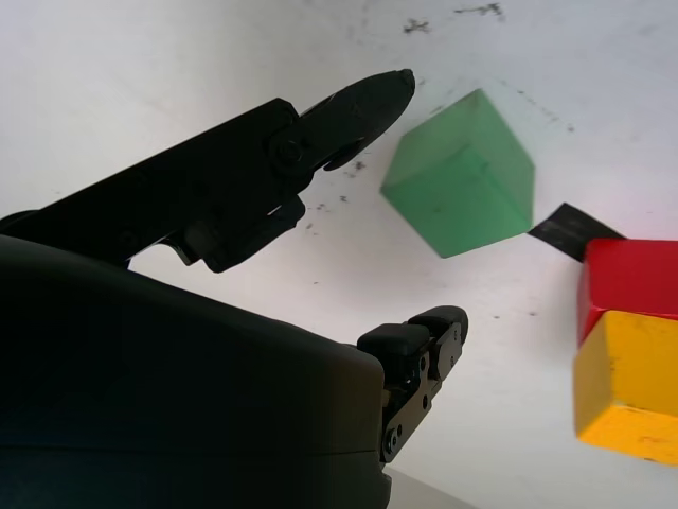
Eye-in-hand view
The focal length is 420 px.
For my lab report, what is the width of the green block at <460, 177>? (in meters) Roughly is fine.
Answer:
About 0.06 m.
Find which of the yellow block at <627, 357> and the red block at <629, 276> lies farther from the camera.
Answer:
The red block.
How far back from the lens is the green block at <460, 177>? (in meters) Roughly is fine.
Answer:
About 0.16 m.
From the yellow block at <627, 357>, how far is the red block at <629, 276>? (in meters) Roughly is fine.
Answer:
About 0.05 m.
